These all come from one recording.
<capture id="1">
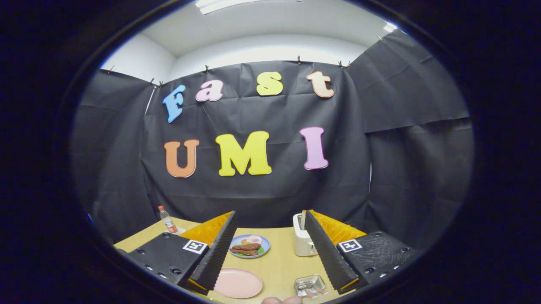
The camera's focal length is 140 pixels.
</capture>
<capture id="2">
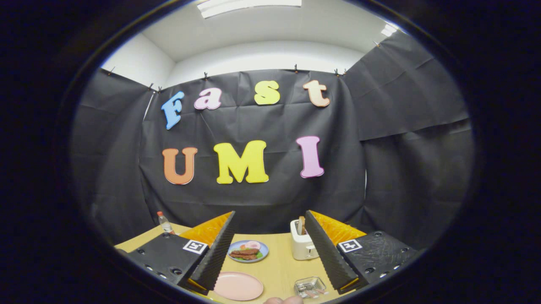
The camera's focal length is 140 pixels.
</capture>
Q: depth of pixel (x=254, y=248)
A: 51.2cm, roughly.
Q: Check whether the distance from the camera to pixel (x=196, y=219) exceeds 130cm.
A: No
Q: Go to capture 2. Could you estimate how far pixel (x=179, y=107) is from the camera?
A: The depth is 83.5cm.
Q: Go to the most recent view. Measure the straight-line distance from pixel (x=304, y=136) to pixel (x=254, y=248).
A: Roughly 82.6cm.
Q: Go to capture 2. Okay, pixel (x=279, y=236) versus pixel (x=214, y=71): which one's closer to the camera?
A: Pixel (x=279, y=236) is in front.
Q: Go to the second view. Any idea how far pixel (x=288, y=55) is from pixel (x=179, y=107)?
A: Roughly 121.0cm in a straight line.
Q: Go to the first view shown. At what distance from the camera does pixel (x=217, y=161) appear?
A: The depth is 80.4cm.
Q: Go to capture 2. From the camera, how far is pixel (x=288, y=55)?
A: Depth: 103.7cm.
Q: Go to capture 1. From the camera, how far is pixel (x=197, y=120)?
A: It's 81.0cm away.
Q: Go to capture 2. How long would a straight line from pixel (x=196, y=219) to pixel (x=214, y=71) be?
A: I get 143.6cm.
